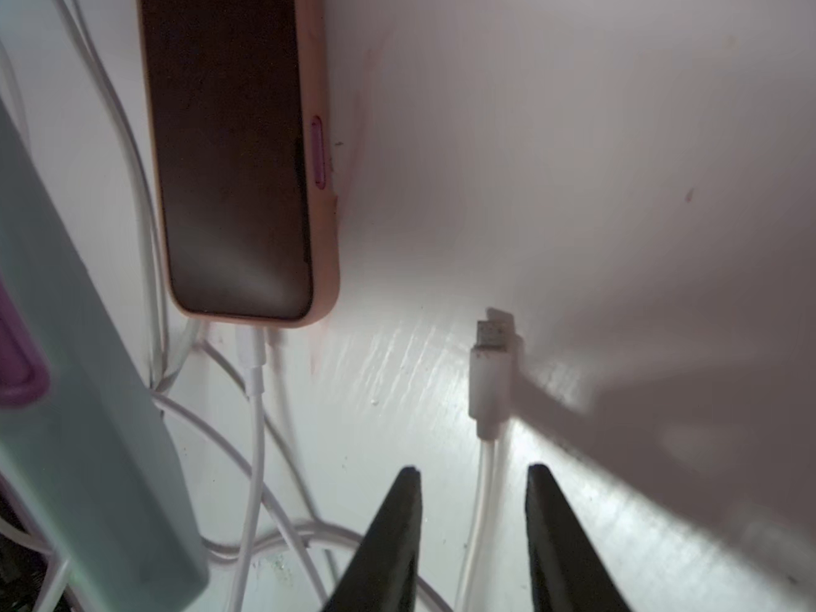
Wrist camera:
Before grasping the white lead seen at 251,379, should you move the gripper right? No
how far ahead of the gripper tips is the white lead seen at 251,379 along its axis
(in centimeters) 5.7
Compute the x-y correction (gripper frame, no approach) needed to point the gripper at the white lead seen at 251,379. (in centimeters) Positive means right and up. -8.2, -2.1
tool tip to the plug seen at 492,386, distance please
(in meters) 0.025
